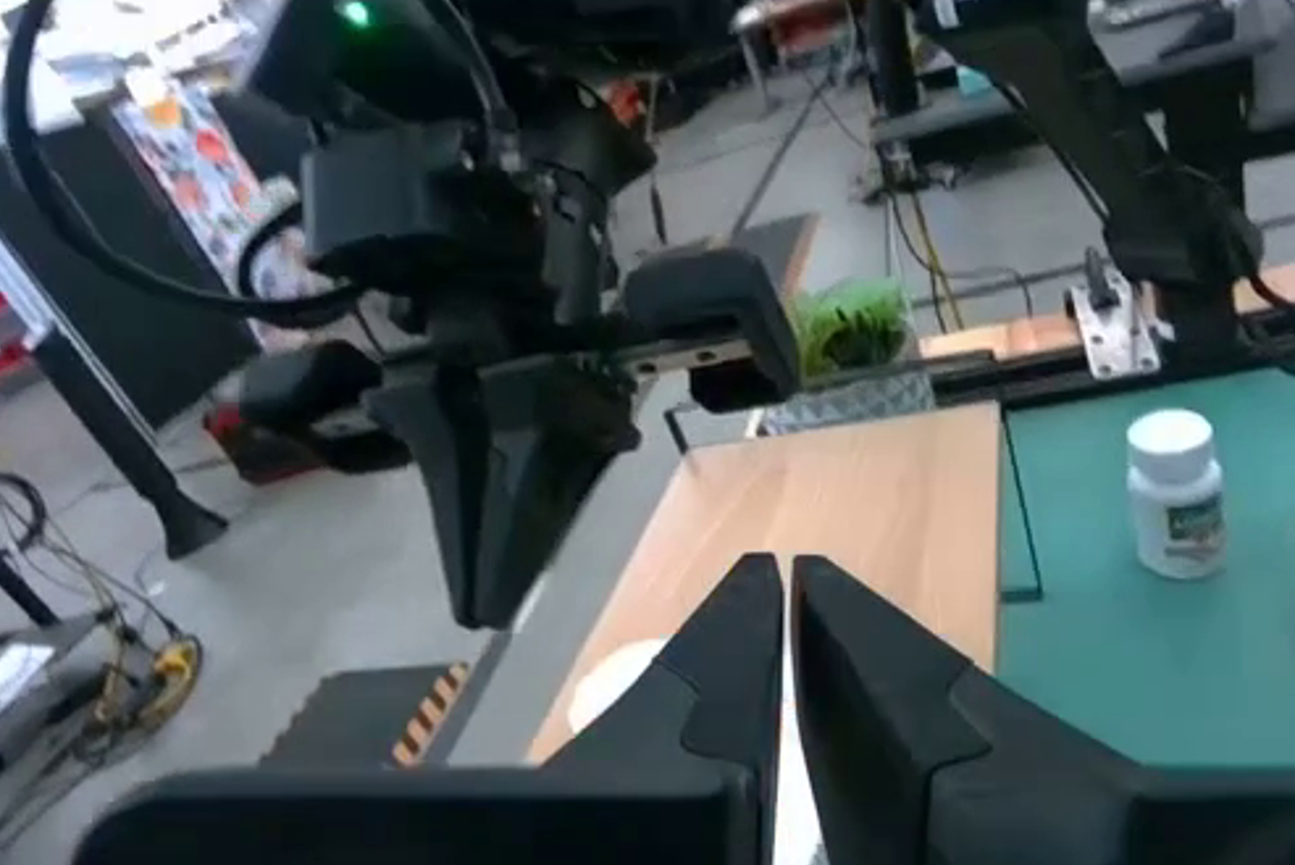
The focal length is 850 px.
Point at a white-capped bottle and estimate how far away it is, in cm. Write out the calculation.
Position in the image: (1178, 514)
Opposite edges: (1171, 410), (1180, 576)
Span in the image = √((1180 - 1171)² + (576 - 410)²) = 166 px
Physical span ≈ 10.0 cm
Distance = focal length · physical span / span in the image = 850 · 10.0 / 166 = 51.2 cm
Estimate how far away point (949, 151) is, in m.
1.11
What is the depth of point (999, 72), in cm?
50.6
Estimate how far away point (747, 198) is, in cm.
437.3
